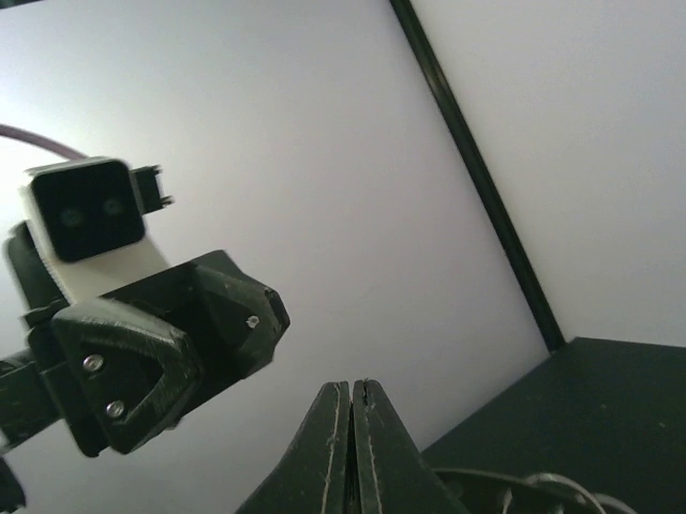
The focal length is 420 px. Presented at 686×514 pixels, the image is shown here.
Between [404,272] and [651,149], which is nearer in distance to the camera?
[651,149]

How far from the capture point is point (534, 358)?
887mm

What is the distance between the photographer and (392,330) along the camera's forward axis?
0.787 meters

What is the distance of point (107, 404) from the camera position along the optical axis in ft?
0.555

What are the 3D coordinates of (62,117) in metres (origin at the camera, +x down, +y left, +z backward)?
(-0.217, 0.423, -0.636)

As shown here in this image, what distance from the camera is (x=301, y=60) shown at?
767 mm

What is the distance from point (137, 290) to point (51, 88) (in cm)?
62.4

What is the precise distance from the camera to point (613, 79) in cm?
57.7

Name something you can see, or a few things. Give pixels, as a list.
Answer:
- keyring (553, 478)

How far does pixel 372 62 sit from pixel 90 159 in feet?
2.382

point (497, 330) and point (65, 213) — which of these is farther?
point (497, 330)

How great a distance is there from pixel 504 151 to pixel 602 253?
10.01 inches

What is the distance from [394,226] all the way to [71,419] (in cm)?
67.7

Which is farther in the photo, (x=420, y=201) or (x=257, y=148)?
(x=420, y=201)

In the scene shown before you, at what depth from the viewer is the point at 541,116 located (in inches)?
27.44

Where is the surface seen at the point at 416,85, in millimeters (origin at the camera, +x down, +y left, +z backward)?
(-351, -157, -845)

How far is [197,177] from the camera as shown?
2.275 feet

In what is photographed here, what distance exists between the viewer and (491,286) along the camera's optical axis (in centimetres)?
86.7
